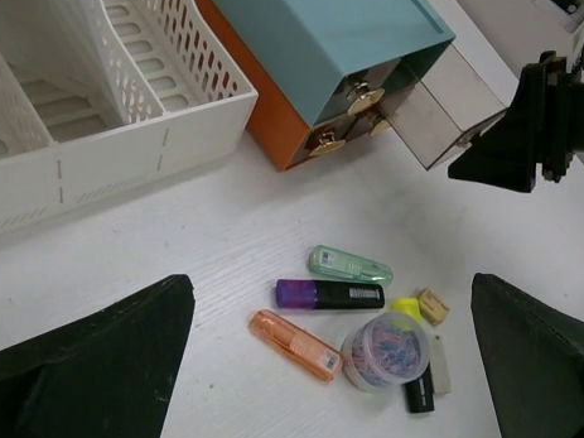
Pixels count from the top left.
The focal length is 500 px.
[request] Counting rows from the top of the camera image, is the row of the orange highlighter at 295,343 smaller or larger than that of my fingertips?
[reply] larger
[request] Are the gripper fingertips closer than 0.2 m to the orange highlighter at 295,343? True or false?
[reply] false
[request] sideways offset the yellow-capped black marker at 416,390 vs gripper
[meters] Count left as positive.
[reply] -0.068
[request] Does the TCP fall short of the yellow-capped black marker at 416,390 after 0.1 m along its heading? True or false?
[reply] false
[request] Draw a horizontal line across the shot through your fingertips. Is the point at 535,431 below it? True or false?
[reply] true
